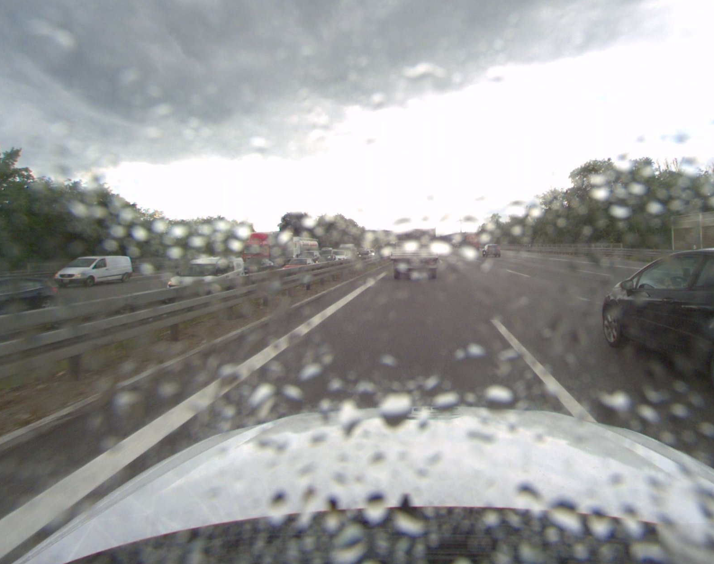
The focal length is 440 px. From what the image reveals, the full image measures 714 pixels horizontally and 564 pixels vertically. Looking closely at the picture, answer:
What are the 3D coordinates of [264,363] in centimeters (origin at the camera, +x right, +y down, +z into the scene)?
(-115, 103, 609)

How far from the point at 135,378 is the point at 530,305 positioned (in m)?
8.15

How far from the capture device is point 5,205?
41.6 metres

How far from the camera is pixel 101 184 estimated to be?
58.5 metres

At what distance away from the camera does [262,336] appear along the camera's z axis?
7.81 meters

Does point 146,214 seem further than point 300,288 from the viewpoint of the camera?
Yes

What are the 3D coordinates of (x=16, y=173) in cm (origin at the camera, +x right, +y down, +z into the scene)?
(-2981, -973, 4289)

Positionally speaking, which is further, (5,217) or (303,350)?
(5,217)

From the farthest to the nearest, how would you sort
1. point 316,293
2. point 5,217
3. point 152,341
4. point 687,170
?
1. point 687,170
2. point 5,217
3. point 316,293
4. point 152,341

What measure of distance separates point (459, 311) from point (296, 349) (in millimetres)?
4246

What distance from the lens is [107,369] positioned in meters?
6.16

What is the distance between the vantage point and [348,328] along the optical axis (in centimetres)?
826

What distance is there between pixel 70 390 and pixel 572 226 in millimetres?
76956

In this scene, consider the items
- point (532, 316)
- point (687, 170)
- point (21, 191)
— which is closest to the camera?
point (532, 316)

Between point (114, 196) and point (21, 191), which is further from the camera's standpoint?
point (114, 196)

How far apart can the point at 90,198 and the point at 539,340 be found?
53.9 m

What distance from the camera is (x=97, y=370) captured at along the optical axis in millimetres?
6147

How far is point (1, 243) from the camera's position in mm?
43665

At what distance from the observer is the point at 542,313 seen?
29.4ft

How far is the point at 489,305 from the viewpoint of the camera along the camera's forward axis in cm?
1050

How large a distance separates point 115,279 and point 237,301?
26655mm

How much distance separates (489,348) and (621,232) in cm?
6890

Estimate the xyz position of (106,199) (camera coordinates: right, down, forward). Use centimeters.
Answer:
(-3012, -1020, 5779)
